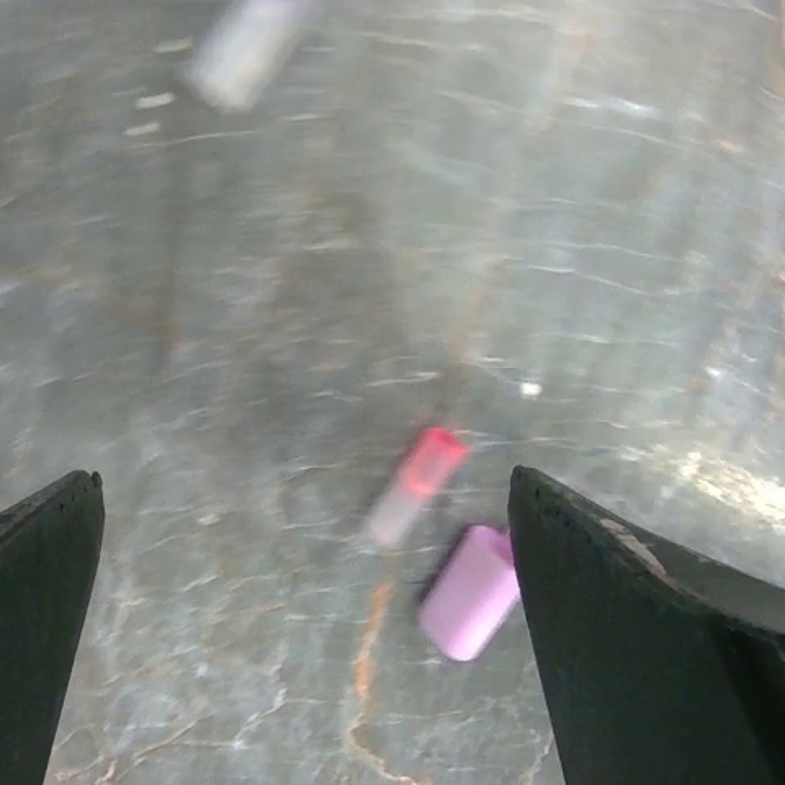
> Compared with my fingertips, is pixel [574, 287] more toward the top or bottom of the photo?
Top.
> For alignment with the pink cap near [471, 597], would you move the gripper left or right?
Right.
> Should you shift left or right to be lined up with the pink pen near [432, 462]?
Right.
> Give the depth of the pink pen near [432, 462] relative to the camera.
About 21.2 centimeters.
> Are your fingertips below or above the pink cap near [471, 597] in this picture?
Above.
